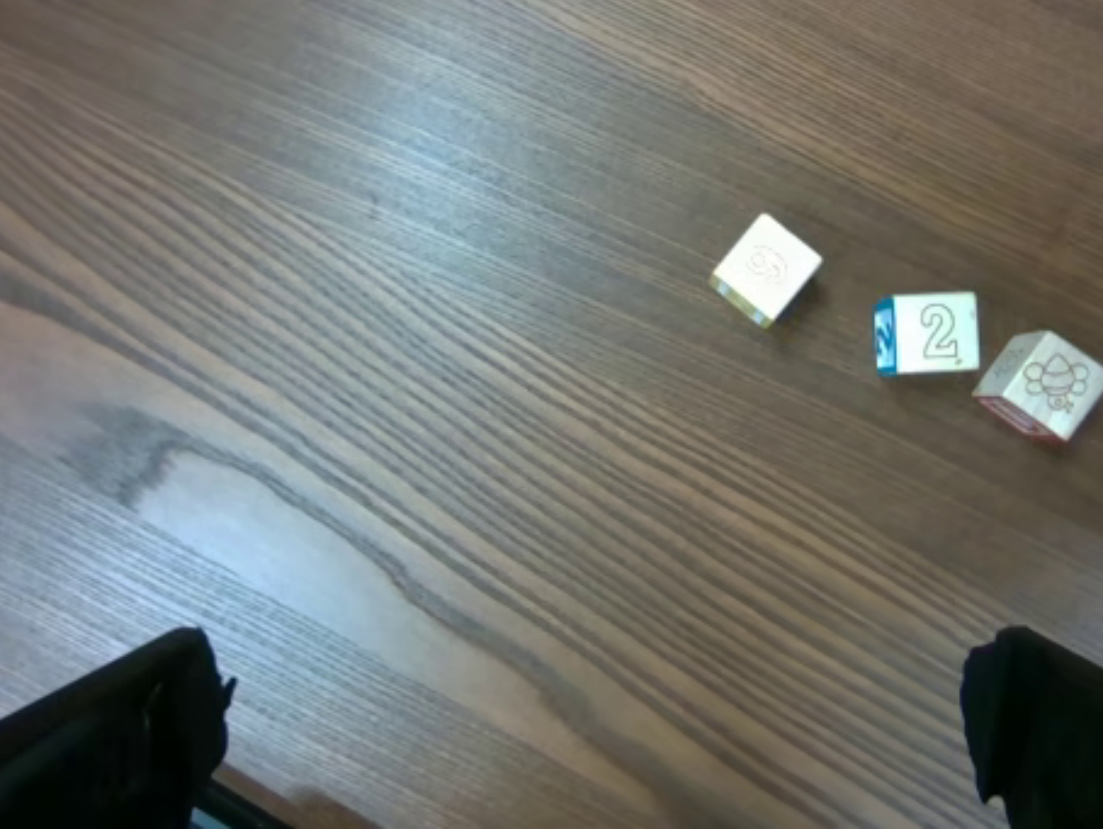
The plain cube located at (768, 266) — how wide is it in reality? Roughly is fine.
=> Around 1 in across.
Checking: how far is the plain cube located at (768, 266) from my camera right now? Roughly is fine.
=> 12 in, roughly.
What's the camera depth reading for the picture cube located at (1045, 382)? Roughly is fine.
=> About 11 in.
